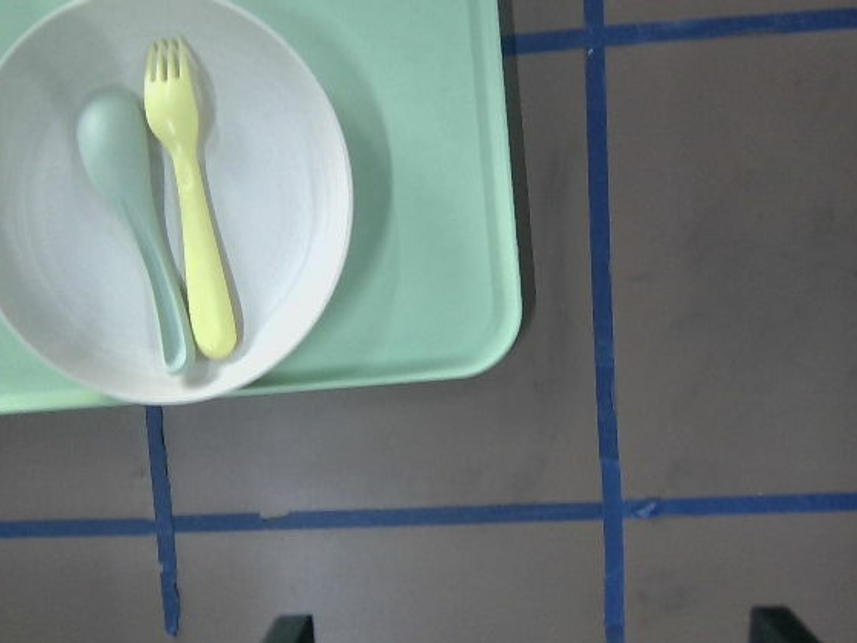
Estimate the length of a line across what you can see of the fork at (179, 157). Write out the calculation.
Actual size ≈ 16.1 cm
Opposite edges: (160, 40), (214, 358)
Size in the image = √((214 - 160)² + (358 - 40)²) = 323 px
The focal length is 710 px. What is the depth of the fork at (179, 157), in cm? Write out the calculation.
Depth = focal length · actual size / size in the image = 710 · 16.1 / 323 = 35.4 cm
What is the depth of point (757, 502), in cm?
37.2
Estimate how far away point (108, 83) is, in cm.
36.3
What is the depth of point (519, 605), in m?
0.39
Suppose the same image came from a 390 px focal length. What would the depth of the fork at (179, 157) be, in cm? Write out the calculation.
Depth = focal length · actual size / size in the image = 390 · 16.1 / 323 = 19.4 cm
